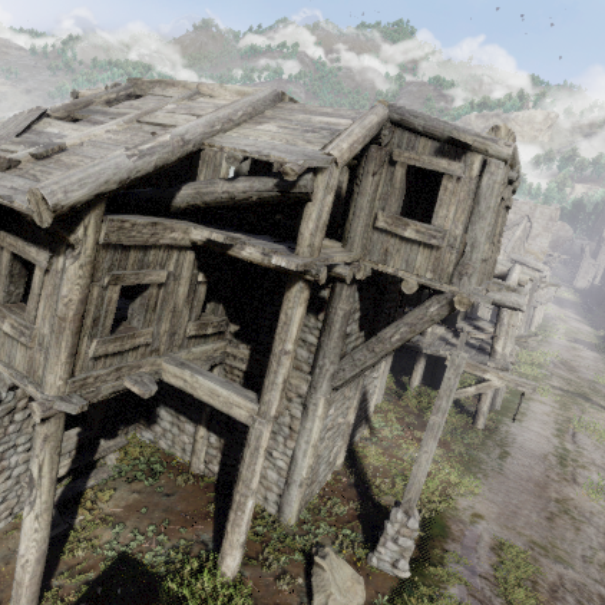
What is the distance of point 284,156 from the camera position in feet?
23.7

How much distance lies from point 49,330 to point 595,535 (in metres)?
13.8

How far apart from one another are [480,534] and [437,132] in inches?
361

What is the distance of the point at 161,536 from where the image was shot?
954cm

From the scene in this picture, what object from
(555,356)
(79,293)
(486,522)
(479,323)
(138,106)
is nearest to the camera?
(79,293)

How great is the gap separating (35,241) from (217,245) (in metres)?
3.03

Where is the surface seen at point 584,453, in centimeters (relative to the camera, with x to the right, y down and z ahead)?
(946, 510, 1730)

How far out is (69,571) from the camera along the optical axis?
8.47 metres

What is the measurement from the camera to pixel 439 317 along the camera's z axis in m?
9.11

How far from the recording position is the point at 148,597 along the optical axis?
27.2 feet

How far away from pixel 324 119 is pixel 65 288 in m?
5.62

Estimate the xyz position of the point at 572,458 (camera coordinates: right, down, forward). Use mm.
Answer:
(8789, 5088, 16723)

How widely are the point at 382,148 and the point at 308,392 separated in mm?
5253

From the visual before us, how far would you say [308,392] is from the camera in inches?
400

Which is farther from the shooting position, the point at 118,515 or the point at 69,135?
the point at 118,515

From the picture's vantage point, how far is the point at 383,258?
31.1 feet

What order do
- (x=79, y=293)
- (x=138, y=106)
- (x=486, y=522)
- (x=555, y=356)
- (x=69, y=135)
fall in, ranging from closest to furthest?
(x=79, y=293) < (x=69, y=135) < (x=138, y=106) < (x=486, y=522) < (x=555, y=356)

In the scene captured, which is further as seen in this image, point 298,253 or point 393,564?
point 393,564

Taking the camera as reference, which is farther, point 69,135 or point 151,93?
point 151,93

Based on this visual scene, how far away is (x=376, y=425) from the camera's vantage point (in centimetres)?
1574

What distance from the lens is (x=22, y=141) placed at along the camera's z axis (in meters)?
7.93

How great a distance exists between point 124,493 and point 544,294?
1730 inches

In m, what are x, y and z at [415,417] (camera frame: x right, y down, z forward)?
(3.84, 4.02, 17.06)
